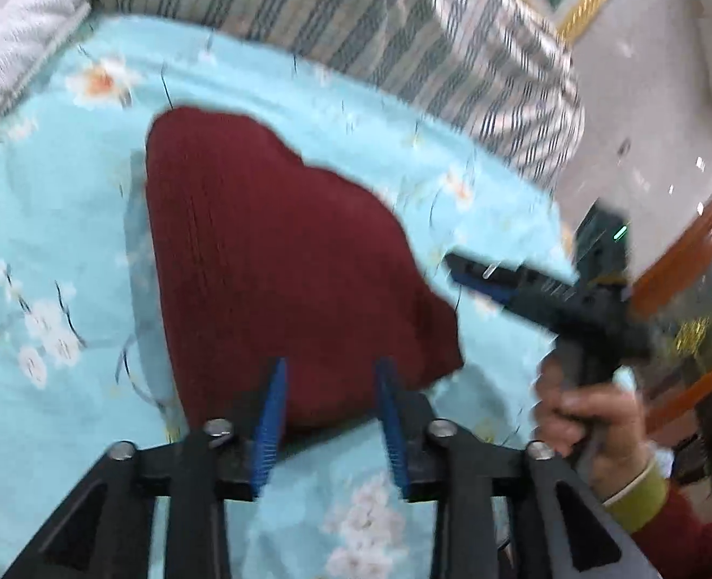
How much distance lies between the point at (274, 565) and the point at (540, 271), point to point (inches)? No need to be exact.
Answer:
Estimated: 10 in.
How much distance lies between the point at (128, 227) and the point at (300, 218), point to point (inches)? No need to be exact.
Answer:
Estimated: 5 in.
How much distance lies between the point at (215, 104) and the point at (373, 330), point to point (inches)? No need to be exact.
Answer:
Estimated: 13 in.
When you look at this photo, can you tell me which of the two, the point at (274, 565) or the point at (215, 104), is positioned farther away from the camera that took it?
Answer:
The point at (215, 104), by depth.
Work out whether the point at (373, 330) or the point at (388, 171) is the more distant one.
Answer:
That would be the point at (388, 171).
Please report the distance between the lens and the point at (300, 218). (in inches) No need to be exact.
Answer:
The depth is 9 in.
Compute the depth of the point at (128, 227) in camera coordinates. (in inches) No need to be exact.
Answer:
About 8 in from the camera.
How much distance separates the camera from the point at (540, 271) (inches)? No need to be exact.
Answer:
8 in, roughly.
